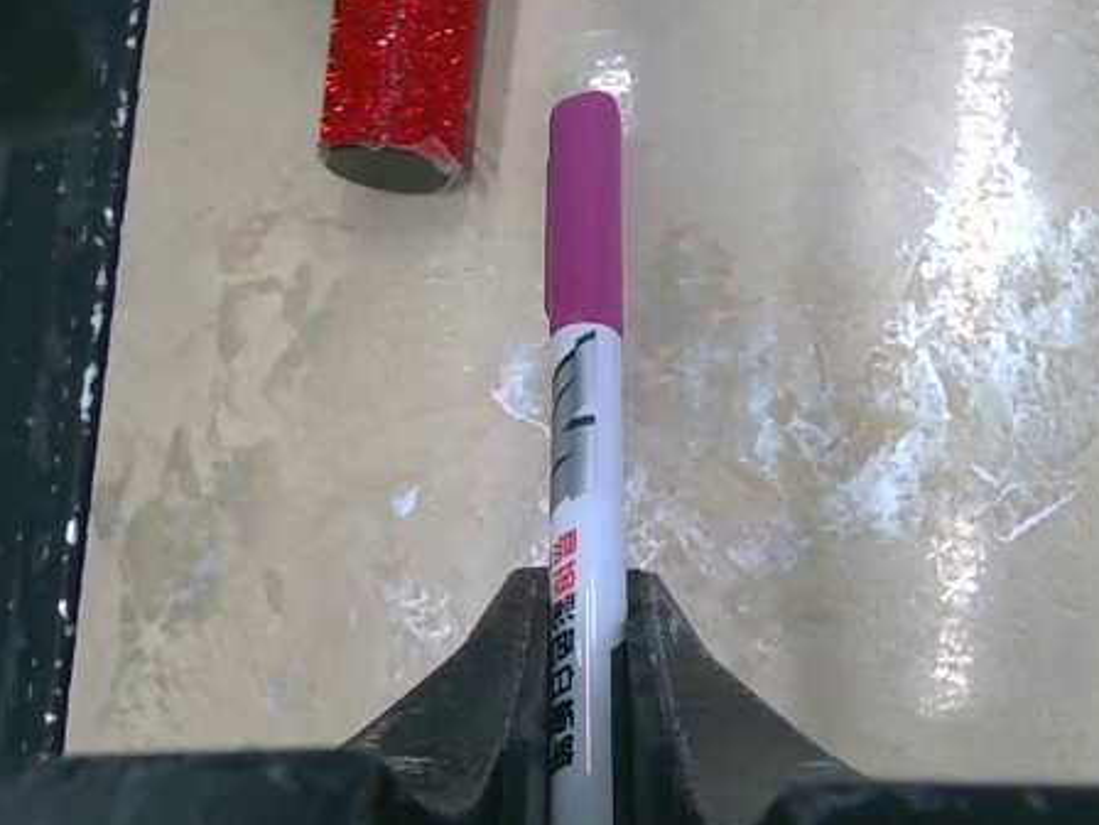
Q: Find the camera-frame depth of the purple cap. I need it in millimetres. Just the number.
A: 140
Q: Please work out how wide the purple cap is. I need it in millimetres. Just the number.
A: 11
